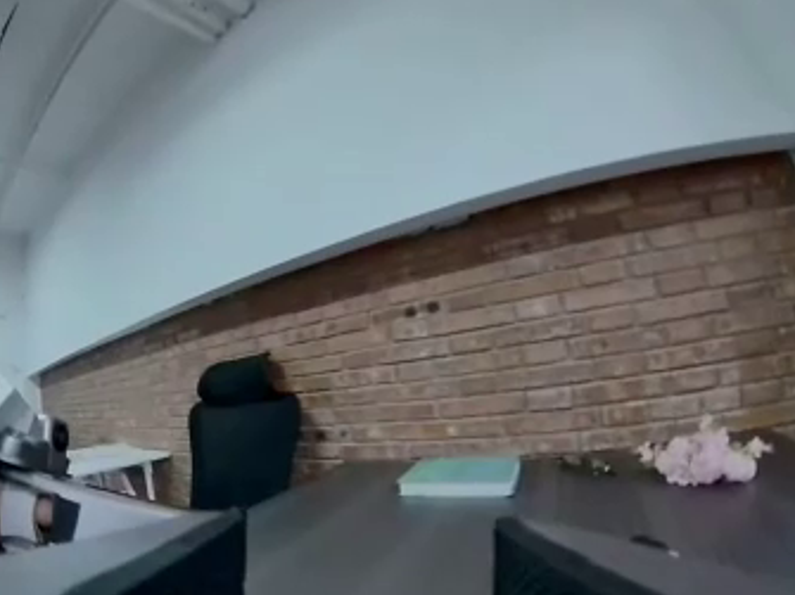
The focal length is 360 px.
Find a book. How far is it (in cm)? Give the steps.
Position in the image: (459, 475)
Opposite edges: (399, 480), (518, 477)
Size in pixels = sqrt((518 - 399)^2 + (480 - 477)^2) = 119 px
Physical size ≈ 25.6 cm
Distance from the camera = focal length * physical size / size in pixels = 360 * 25.6 / 119 = 77.4 cm
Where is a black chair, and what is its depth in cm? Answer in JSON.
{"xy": [245, 420], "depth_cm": 117.3}
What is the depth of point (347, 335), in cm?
114.4
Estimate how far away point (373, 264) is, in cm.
110.4
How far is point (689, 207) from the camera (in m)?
0.679
